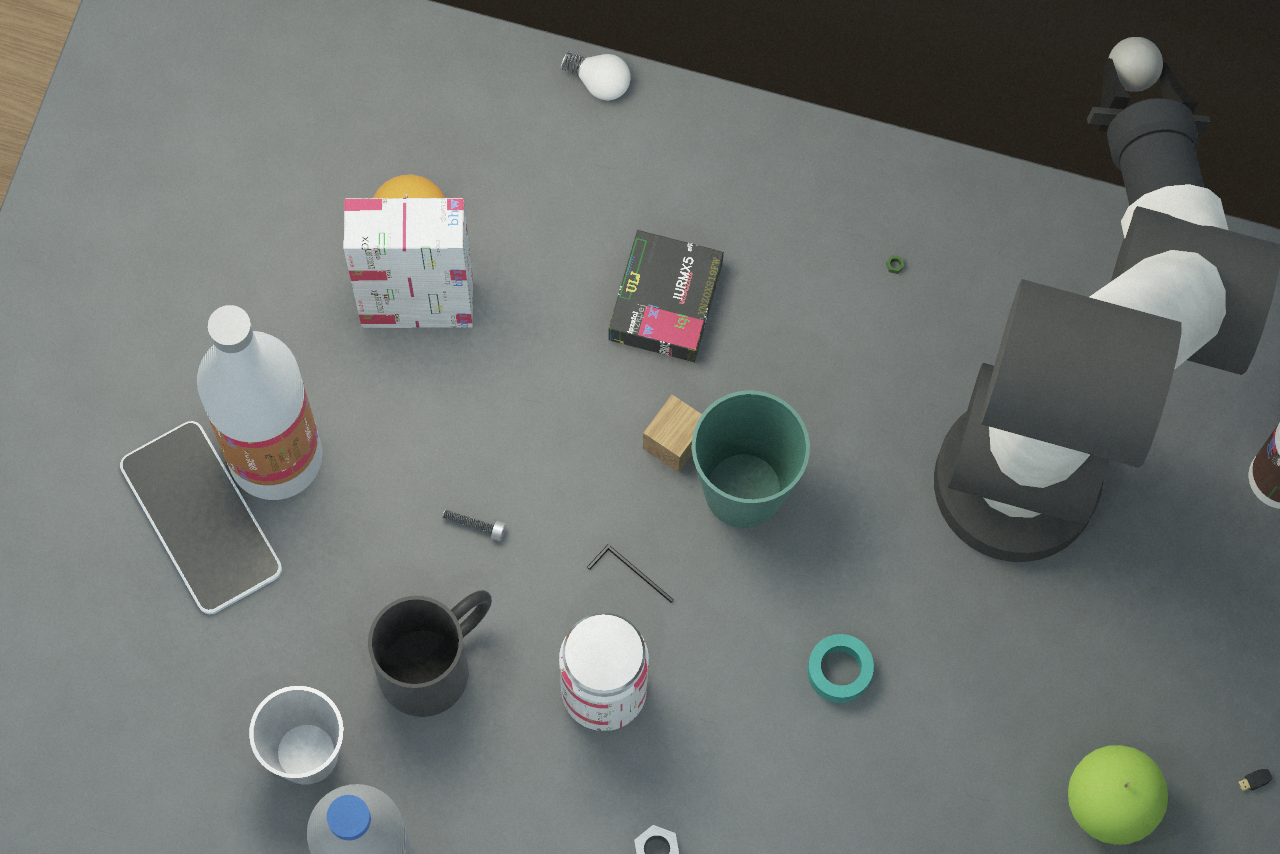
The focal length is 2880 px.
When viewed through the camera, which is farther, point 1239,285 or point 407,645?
point 407,645

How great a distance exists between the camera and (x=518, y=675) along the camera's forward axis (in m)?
2.262

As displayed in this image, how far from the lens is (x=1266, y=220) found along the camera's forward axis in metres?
2.669

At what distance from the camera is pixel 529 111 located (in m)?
2.414

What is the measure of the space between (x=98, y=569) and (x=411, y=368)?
297 mm

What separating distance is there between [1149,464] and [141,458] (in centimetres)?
81.0

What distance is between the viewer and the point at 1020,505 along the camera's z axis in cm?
220.3

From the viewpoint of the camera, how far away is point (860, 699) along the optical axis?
226.0 cm

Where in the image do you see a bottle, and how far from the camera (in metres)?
(258,408), 2.115 metres

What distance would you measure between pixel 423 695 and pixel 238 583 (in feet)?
0.642

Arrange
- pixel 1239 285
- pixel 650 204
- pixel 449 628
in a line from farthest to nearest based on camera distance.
pixel 650 204 → pixel 449 628 → pixel 1239 285

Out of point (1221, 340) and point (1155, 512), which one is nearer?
point (1221, 340)

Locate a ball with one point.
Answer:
(1137, 63)

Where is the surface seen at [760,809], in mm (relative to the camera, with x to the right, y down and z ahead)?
(93, 296, 2231)

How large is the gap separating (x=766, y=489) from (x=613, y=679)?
0.253 meters

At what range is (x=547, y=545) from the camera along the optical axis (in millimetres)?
2296

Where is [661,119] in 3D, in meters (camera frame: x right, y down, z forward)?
(0.018, -0.257, 2.413)

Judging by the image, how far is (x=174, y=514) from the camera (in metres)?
2.291

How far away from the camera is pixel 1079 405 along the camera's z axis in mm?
1872
